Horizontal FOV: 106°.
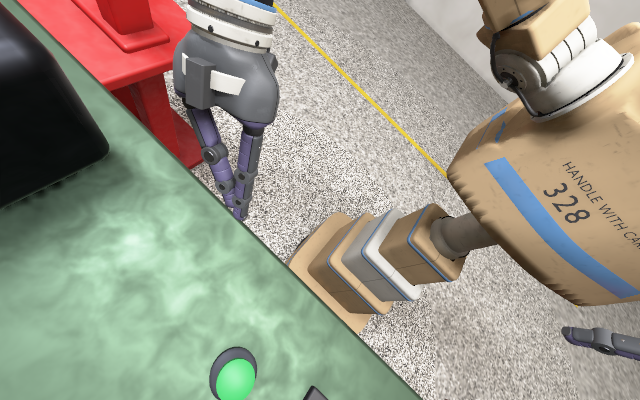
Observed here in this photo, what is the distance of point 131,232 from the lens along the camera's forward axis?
17.34 inches

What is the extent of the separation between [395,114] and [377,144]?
489 mm

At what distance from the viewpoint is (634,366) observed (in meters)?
2.246

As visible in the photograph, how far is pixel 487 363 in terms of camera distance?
164.8 centimetres

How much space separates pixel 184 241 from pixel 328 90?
6.368ft

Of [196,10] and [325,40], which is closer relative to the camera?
[196,10]

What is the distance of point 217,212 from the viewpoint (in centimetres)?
51.1

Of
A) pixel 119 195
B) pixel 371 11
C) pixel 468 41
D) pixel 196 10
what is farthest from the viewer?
pixel 468 41

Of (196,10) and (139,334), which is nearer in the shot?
(196,10)

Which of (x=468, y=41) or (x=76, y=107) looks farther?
(x=468, y=41)

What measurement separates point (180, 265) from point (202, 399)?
8.67 inches

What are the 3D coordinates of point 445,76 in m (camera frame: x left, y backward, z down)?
(-1.555, -3.003, -1.530)

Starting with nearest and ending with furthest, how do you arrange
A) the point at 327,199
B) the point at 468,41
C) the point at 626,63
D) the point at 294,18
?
the point at 626,63 → the point at 327,199 → the point at 294,18 → the point at 468,41

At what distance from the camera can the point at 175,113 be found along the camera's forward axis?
142.3 cm

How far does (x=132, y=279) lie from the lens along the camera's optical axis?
416 mm

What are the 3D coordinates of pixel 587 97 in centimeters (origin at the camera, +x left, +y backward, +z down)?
(-35.9, -32.6, -13.8)

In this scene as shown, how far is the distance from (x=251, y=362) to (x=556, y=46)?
0.660 meters

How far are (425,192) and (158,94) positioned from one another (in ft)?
6.308

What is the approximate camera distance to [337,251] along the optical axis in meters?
1.003

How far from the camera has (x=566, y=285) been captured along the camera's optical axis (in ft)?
1.588

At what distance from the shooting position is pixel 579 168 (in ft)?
1.239

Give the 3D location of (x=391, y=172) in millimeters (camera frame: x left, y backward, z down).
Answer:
(-589, -1996, -227)

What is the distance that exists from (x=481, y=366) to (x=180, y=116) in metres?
2.499
